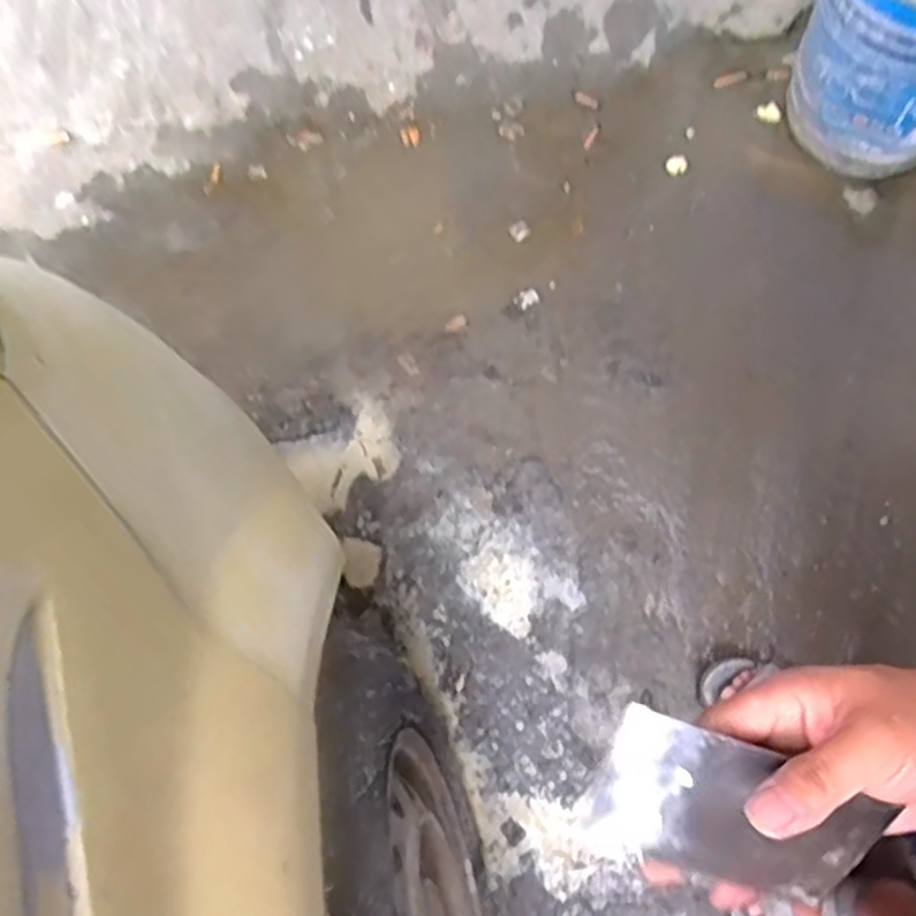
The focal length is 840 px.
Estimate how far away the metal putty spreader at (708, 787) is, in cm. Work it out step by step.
Edge pixels: (595, 772), (861, 863)
True size ≈ 11.8 cm
Size in the image = √((861 - 595)² + (863 - 772)²) = 281 px
Depth = focal length · true size / size in the image = 840 · 11.8 / 281 = 35.3 cm
